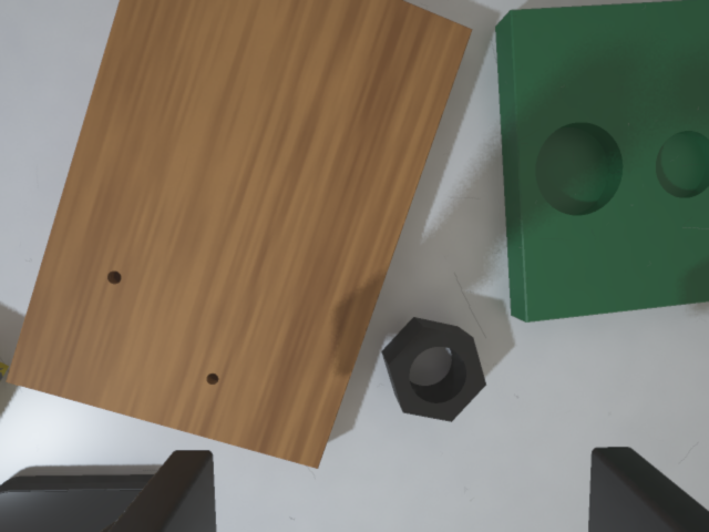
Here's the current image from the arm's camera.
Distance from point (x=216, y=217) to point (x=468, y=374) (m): 0.103
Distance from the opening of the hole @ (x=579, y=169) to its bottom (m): 0.008
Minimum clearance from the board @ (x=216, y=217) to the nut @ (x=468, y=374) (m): 0.011
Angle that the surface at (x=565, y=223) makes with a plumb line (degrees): 90
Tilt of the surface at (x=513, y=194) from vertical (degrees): 0
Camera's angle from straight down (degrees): 7
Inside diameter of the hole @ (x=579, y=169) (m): 0.033
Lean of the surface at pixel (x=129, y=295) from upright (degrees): 90
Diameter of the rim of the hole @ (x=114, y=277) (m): 0.004
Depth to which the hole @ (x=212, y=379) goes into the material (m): 0.005
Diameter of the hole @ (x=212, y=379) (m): 0.004
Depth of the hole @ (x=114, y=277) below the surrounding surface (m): 0.005
